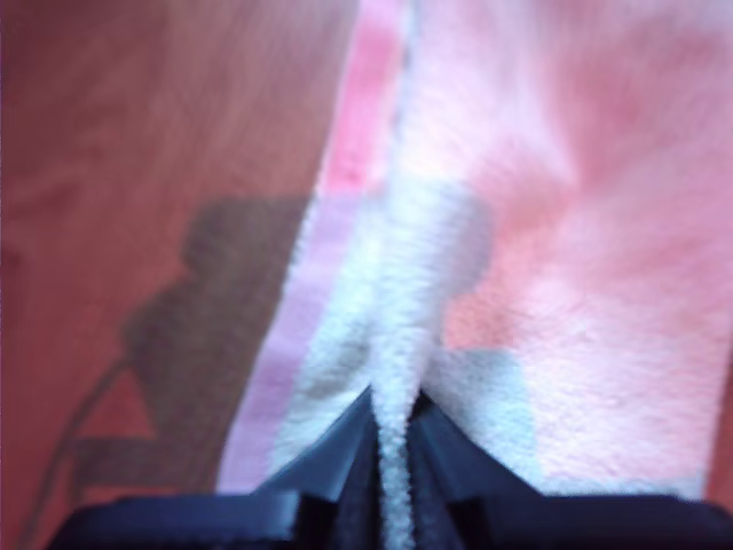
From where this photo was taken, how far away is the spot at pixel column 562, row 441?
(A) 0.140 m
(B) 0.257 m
(A) 0.140 m
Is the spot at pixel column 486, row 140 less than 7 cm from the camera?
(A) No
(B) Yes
(A) No
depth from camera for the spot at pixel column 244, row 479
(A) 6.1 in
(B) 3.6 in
(A) 6.1 in
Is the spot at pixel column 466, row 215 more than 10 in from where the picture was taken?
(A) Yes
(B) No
(B) No
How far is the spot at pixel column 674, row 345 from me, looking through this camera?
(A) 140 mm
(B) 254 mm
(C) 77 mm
(A) 140 mm
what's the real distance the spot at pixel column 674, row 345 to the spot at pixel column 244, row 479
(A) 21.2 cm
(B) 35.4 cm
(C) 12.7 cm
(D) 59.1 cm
(C) 12.7 cm
